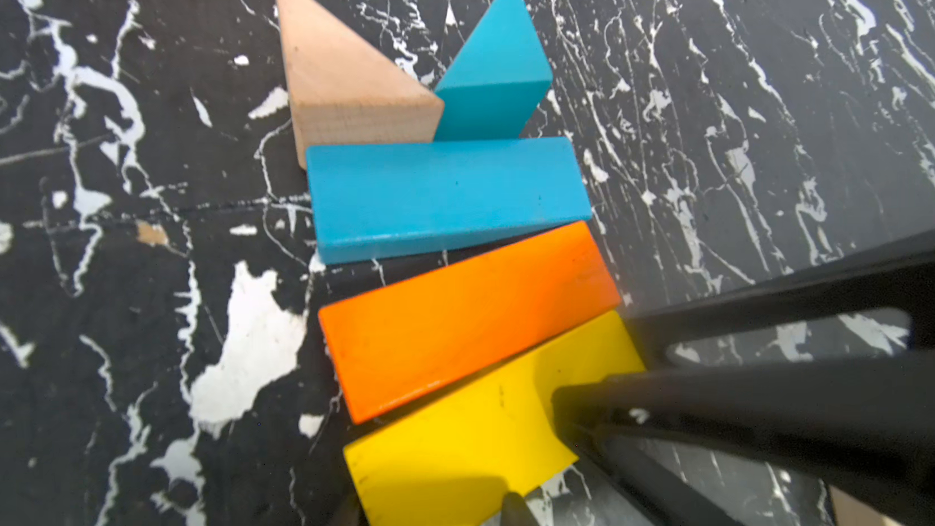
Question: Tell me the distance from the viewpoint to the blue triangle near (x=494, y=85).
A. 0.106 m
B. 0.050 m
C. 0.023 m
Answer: A

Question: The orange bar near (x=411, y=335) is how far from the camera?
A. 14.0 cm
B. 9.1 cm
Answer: B

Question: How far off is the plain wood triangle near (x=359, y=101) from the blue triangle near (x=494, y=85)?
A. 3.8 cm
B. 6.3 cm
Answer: A

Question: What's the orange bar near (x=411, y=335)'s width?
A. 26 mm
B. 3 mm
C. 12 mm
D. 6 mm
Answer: A

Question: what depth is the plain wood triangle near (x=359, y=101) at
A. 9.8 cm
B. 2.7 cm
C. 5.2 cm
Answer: A

